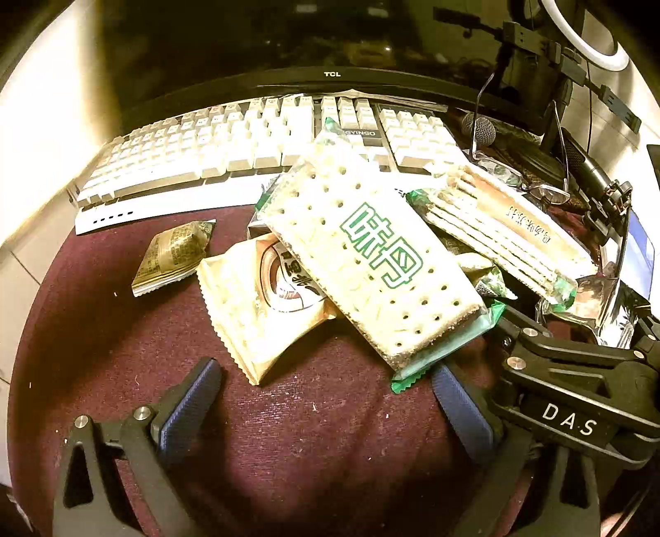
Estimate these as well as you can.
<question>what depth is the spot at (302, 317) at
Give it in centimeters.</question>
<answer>11.2 centimeters.</answer>
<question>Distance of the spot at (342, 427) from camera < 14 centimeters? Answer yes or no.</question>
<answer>Yes.</answer>
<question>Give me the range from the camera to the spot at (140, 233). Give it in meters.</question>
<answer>0.176 meters.</answer>
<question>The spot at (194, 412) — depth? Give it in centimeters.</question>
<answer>8.0 centimeters.</answer>
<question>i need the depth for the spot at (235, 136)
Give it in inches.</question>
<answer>7.9 inches.</answer>
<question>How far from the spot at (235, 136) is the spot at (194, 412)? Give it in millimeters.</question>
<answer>229 millimeters.</answer>
